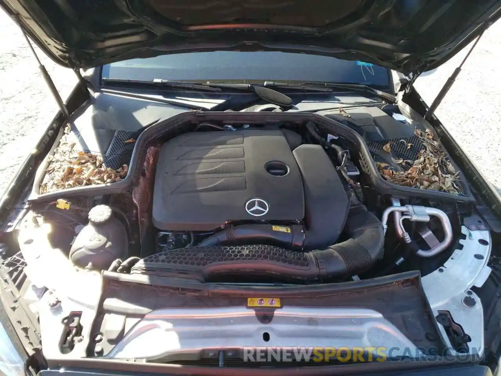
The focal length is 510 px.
distance to the gas strut rod seen at (46, 77) minus distance to the air intake hose seen at (275, 256): 0.45 m
sensor-to-aluminum air conditioning pipe seen at (418, 217) distance: 1.54 m
distance from camera to the black engine cover seen at (226, 179): 1.54 m
